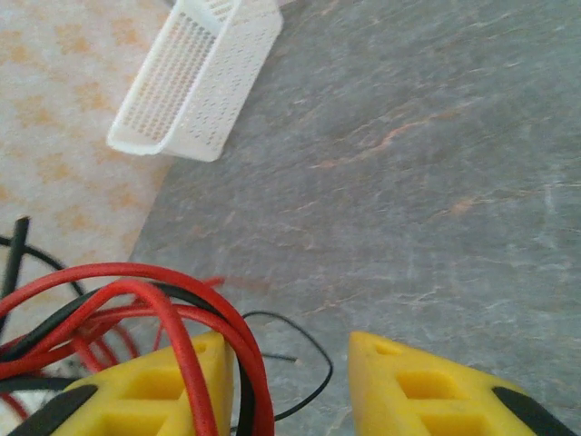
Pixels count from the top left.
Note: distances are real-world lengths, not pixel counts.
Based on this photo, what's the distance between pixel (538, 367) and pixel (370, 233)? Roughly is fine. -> It's about 17cm.
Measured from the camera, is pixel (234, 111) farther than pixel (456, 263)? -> Yes.
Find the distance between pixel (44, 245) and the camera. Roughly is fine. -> Pixel (44, 245) sits about 61cm away.
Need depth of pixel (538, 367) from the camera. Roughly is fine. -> About 23cm from the camera.
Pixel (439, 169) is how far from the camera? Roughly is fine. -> 32cm from the camera.
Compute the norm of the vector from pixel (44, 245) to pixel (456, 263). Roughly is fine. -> About 65cm, straight-line.
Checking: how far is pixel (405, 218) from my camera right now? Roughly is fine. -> The depth is 33cm.
